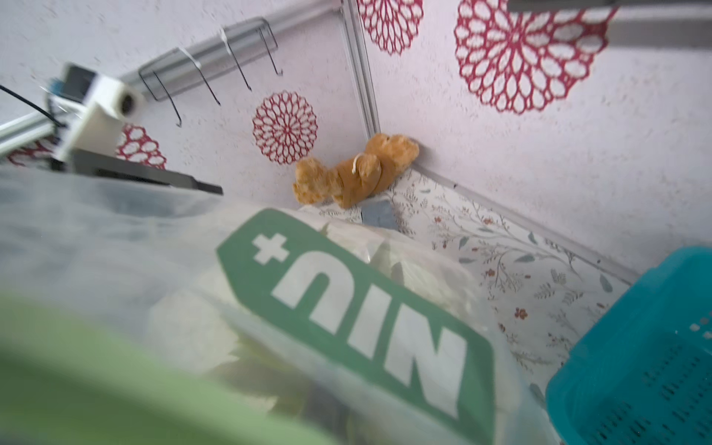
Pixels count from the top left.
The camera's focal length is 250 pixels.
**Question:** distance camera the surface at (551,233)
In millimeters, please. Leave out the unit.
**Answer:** 455

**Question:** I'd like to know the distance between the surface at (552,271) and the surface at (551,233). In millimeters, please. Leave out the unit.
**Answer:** 88

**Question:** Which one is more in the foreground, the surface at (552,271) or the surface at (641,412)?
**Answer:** surface at (641,412)

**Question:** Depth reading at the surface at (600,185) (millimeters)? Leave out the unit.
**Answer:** 368

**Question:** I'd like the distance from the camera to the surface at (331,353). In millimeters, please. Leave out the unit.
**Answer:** 84

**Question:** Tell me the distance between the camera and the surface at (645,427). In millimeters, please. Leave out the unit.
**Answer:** 264

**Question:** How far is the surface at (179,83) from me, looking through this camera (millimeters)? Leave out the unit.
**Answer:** 472

